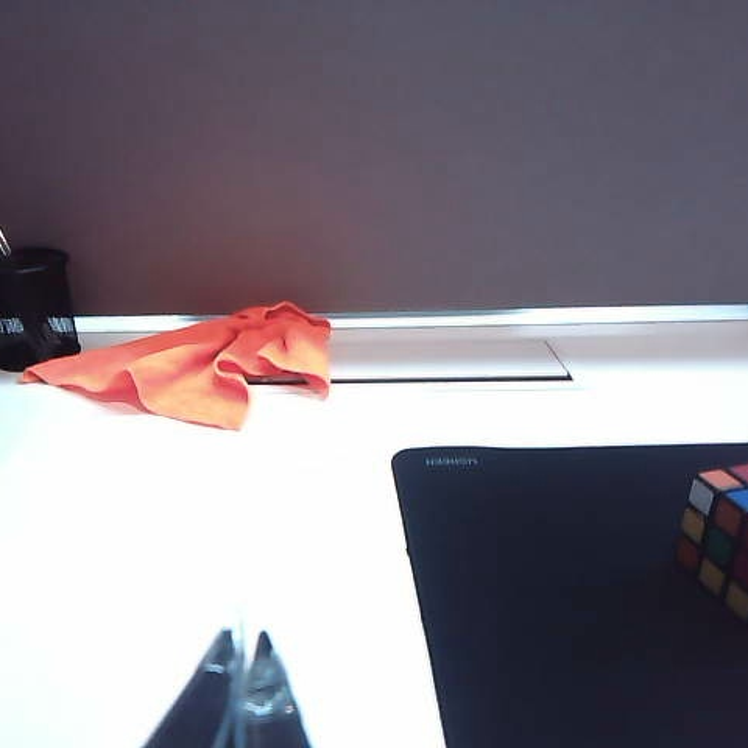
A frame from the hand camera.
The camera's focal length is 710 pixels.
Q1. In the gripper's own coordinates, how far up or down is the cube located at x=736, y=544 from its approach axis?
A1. 16.9 centimetres down

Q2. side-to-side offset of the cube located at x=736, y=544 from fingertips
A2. 22.2 centimetres to the right

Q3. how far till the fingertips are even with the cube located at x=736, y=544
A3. 21.0 centimetres

